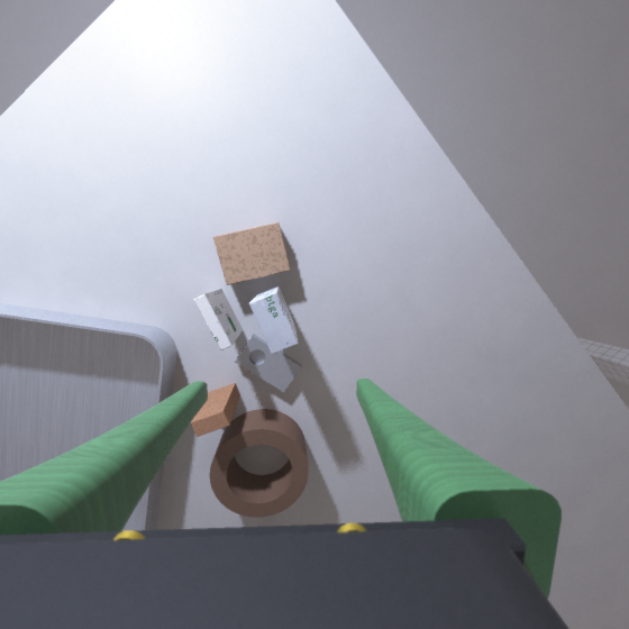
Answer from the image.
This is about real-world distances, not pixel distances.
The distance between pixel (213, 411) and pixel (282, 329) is 0.12 meters.
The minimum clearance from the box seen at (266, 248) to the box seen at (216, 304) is 0.01 meters.
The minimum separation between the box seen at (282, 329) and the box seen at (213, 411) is 0.08 meters.
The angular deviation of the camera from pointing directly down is 11 deg.
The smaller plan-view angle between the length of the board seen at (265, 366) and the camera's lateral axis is 35 deg.
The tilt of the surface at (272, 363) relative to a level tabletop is 1 deg.
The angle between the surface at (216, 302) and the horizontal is 90 deg.
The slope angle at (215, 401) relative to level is 90 deg.
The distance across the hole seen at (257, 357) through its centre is 0.02 meters.
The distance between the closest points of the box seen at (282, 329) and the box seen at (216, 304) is 0.03 meters.
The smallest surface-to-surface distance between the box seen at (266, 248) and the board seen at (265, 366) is 0.06 meters.
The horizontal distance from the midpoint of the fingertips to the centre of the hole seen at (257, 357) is 0.06 meters.
